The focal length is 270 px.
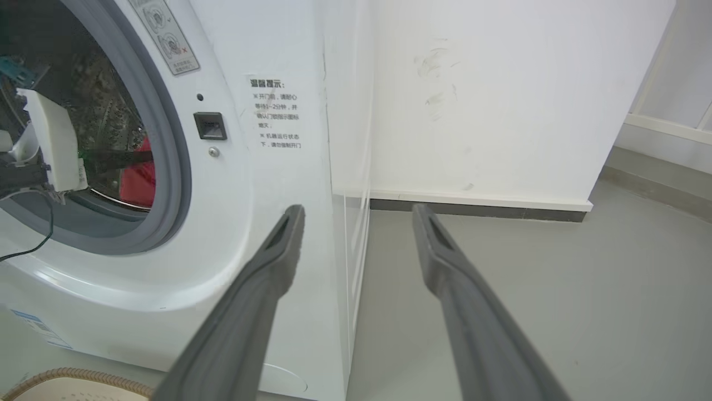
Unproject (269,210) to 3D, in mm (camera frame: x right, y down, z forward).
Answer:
(-72, 10, 231)

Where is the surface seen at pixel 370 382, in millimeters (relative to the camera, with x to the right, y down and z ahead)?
(30, 336, 493)

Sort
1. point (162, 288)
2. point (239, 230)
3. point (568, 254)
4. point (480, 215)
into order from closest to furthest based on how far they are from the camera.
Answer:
1. point (239, 230)
2. point (162, 288)
3. point (568, 254)
4. point (480, 215)

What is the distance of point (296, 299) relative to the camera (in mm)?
296

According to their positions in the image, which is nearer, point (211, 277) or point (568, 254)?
point (211, 277)

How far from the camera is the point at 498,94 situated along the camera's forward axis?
710 millimetres

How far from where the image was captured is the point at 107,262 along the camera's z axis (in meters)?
0.35

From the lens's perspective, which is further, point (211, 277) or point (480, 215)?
point (480, 215)

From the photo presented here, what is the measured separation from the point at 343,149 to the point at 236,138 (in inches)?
3.54

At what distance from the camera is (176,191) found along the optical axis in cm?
25.6

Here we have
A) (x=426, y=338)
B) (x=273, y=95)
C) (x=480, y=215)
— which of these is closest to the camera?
(x=273, y=95)

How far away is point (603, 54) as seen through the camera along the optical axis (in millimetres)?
621

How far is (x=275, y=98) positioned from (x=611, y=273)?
36.26 inches

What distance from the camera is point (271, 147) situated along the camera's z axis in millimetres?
199

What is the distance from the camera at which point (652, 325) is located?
0.56 meters

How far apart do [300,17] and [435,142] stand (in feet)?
2.32

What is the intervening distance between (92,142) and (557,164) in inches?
45.15

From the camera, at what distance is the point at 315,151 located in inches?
7.75

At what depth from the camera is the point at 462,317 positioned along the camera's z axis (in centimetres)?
6.9

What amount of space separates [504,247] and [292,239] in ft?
2.73

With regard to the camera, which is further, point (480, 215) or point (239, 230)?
point (480, 215)

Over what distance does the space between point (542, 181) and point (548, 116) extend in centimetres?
19.6

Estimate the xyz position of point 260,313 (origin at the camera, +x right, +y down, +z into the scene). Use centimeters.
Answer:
(-2.4, 2.9, 6.8)
